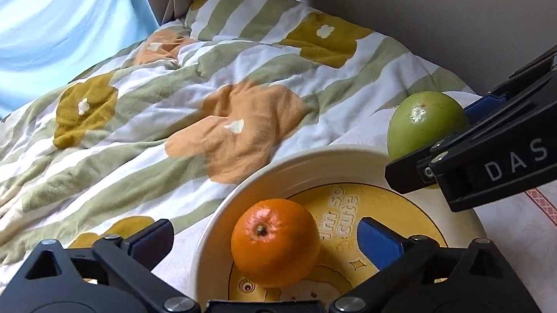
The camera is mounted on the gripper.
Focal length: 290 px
> Relative to where the orange at pixel x=274, y=239 is in the frame, is the cream-and-yellow ceramic plate at pixel x=339, y=183 up or down?
Up.
> Looking at this image, is the orange at pixel x=274, y=239 narrow enough for a gripper whose fingers open to 24 millimeters?
No.
